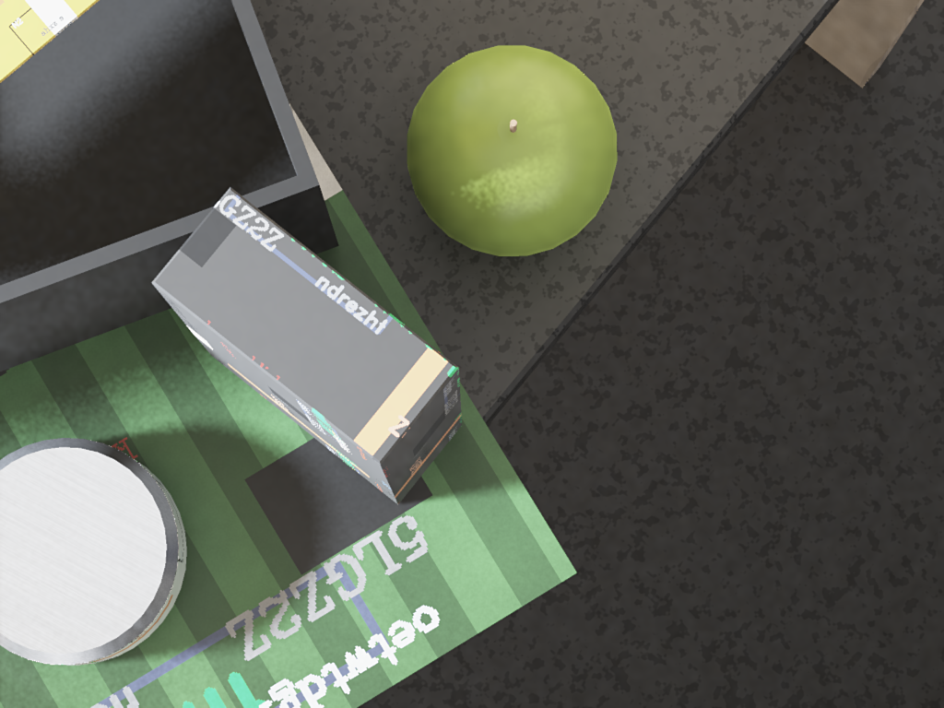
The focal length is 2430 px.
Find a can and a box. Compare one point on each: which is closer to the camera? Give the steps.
Can: pixel (84, 552), depth ≈ 90.8 cm
Box: pixel (314, 345), depth ≈ 77.2 cm
Comparison: 77.2 < 90.8
Closer to the camera: box
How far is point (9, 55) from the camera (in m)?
0.868
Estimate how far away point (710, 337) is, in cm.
164.7
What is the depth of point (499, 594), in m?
0.941
